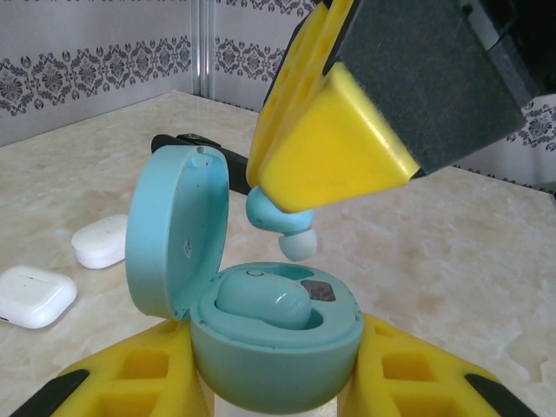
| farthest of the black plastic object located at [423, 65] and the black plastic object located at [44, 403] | black plastic object located at [423, 65] |
